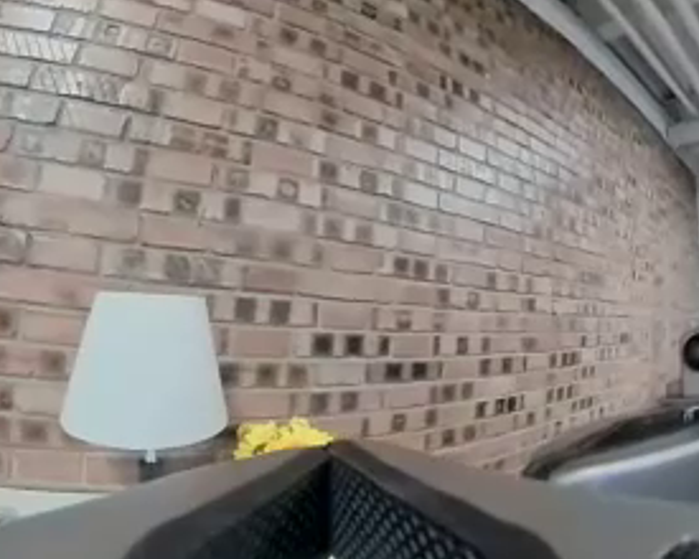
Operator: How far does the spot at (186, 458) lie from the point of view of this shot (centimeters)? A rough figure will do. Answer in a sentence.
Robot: The estimated depth of the spot at (186, 458) from the camera is 62 cm.
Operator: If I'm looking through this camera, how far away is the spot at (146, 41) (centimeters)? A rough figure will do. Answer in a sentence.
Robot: The spot at (146, 41) sits 59 cm from the camera.
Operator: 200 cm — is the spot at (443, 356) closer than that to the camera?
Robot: Yep
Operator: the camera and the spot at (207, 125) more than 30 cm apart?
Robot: Yep
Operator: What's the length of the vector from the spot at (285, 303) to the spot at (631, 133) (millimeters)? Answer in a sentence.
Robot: The direct distance between the spot at (285, 303) and the spot at (631, 133) works out to 2138 mm.
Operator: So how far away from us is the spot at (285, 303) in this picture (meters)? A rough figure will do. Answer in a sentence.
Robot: The spot at (285, 303) sits 0.73 m from the camera.
